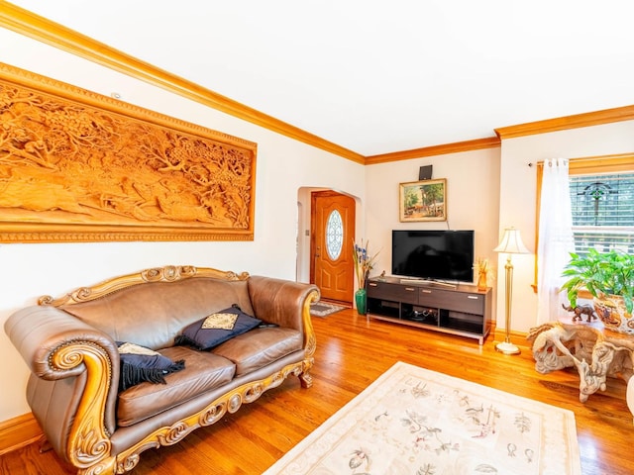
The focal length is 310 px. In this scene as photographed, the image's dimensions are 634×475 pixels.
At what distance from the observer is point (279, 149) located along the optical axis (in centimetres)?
356

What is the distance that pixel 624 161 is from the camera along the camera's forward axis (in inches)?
119

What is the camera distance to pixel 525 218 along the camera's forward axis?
3537mm

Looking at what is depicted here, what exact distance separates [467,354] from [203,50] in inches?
146

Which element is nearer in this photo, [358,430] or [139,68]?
[358,430]

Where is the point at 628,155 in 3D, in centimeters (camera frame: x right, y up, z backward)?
(305, 80, -300)

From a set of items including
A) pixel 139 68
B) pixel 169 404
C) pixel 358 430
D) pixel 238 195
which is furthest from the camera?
pixel 238 195

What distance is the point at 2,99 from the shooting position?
5.80ft

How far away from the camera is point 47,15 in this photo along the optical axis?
1.85 metres

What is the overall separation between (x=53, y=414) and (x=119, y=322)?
61 centimetres

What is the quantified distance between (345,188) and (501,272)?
7.75 ft

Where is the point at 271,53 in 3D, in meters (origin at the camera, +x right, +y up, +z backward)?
(-0.32, 1.31, -2.19)

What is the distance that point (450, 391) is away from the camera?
249 centimetres

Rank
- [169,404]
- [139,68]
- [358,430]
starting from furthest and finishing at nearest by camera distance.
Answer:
[139,68]
[358,430]
[169,404]

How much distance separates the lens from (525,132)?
3.49 meters

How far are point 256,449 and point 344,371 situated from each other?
119 centimetres

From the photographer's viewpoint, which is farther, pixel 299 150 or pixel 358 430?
pixel 299 150

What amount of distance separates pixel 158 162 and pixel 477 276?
3.96 meters

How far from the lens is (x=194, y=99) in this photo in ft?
8.98

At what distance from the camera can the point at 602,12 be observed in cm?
174

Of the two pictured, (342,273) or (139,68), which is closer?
(139,68)

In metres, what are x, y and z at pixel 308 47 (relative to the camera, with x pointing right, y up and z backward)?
(-0.06, 1.31, -2.10)

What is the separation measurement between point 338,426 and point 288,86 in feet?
8.76
